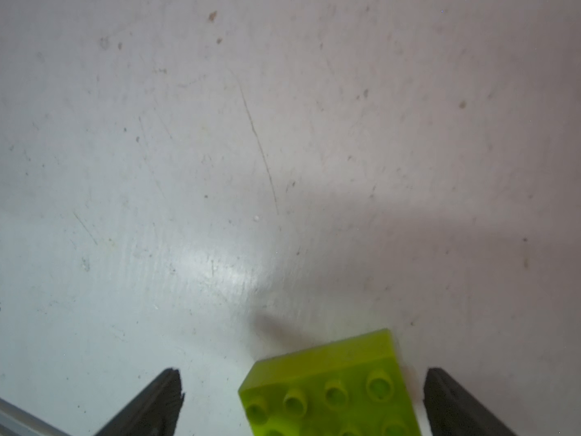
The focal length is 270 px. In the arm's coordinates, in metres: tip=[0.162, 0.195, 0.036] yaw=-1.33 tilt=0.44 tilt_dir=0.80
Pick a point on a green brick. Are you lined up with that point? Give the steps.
Green brick: at (330, 401)
Spot straight below the gripper: (303, 364)
Offset right in the picture ≈ 0.011 m
Offset up in the picture ≈ -0.009 m
Picture right, in the arm's axes = (cos(yaw), sin(yaw)) = (cos(-1.33), sin(-1.33)) = (0.238, -0.971)
Picture up, in the arm's axes = (-sin(yaw), cos(yaw)) = (0.971, 0.238)
Move = offset right × picture right + offset up × picture up = 0.011 × (0.238, -0.971) + (-0.009) × (0.971, 0.238) = (-0.006, -0.013) m
New position = tip + move = (0.162, 0.195) + (-0.006, -0.013) = (0.156, 0.182) m
Distance to move = √((-0.006)² + (-0.013)²) = 0.014 m
Lined up (within 0.02 m)? 0.014 < 0.02, so yes
